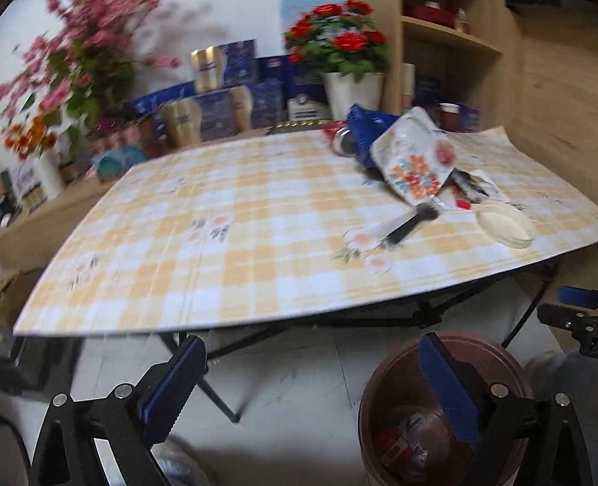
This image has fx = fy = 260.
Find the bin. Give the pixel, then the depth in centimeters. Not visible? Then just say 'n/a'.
(371, 403), 27.1 centimetres
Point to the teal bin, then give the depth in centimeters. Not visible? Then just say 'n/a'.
n/a
